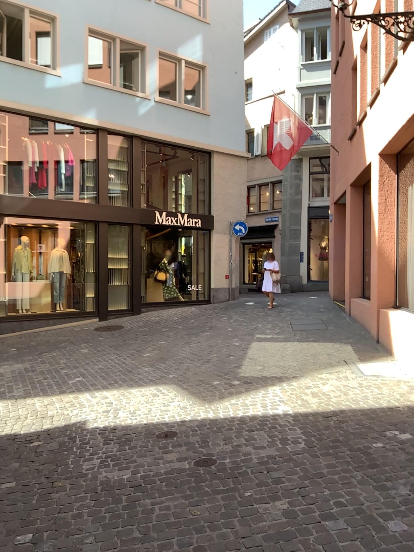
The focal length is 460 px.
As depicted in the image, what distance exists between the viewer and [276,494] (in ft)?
9.66

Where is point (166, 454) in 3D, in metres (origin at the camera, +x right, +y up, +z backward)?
(-0.34, -1.46, -3.72)

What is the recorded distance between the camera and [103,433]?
4348 mm

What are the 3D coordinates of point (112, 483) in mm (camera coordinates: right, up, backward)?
(-684, -1491, -3287)

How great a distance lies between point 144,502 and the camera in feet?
9.73

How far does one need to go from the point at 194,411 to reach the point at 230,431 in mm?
762

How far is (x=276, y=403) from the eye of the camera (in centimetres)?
486

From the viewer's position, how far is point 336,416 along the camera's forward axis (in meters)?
4.32

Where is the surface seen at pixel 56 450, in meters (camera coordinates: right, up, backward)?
(-1.32, -1.53, -4.00)

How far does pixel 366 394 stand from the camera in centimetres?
492

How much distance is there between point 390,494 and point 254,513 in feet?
2.85

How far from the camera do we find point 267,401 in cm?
495

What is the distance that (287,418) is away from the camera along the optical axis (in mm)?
4375

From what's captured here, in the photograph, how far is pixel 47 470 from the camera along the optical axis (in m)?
3.60
